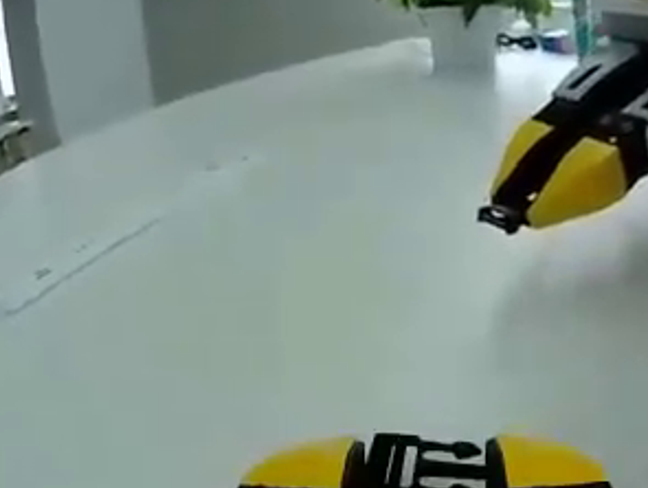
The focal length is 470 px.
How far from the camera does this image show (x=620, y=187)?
0.565 ft

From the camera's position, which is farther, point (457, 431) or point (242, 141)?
point (242, 141)

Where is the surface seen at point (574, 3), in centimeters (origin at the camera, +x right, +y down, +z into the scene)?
(42.9, -43.4, 66.3)

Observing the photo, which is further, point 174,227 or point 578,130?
point 174,227

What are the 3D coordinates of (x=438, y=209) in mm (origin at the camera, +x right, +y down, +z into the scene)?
(75, -22, 302)

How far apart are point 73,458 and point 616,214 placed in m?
0.327

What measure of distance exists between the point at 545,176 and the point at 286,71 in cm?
103.8

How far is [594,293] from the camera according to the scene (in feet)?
0.641

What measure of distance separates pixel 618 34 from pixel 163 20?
3324 mm

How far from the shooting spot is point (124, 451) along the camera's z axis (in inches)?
6.36

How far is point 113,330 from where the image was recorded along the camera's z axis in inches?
9.33

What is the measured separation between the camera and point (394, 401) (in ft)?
0.545

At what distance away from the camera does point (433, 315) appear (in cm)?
20.7

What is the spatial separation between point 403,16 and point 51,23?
6.286ft

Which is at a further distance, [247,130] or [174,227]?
[247,130]

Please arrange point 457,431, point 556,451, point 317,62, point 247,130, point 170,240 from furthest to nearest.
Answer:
point 317,62 → point 247,130 → point 170,240 → point 457,431 → point 556,451

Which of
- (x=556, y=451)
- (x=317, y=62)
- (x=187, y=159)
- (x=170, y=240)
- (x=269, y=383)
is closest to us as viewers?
(x=556, y=451)

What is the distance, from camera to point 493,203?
8.20 inches

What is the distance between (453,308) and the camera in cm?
20.9

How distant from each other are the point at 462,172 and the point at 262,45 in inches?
107.08

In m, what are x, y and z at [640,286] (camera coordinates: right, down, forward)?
(0.153, 0.023, 0.190)

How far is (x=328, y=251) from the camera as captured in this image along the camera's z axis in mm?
276

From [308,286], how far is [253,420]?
92 millimetres
